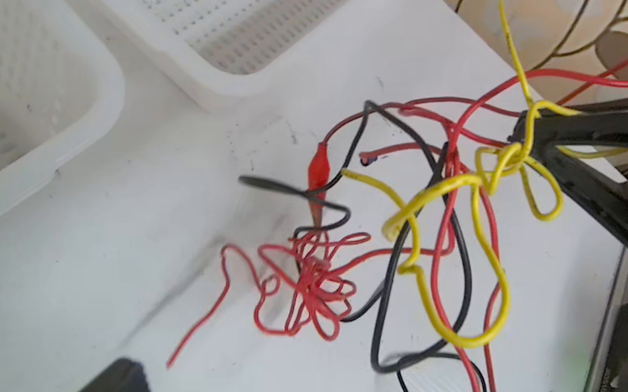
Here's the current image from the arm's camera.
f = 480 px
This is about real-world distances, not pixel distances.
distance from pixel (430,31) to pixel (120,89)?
approx. 36.7 centimeters

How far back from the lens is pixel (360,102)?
approx. 46.0 centimeters

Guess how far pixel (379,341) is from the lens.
approx. 38.6 centimeters

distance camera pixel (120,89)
approx. 28.0 centimeters

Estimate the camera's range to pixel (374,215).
approx. 42.4 centimeters

